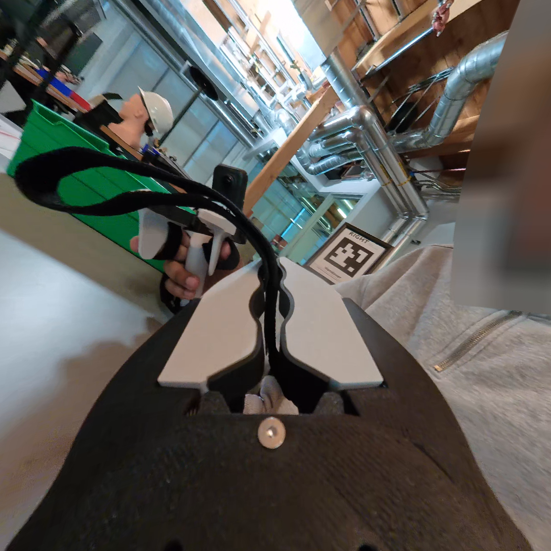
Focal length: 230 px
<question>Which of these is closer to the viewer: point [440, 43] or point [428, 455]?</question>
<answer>Point [428, 455].</answer>
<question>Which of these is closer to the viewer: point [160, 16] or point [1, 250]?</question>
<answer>Point [1, 250].</answer>
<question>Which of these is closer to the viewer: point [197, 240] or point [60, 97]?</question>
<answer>Point [197, 240].</answer>
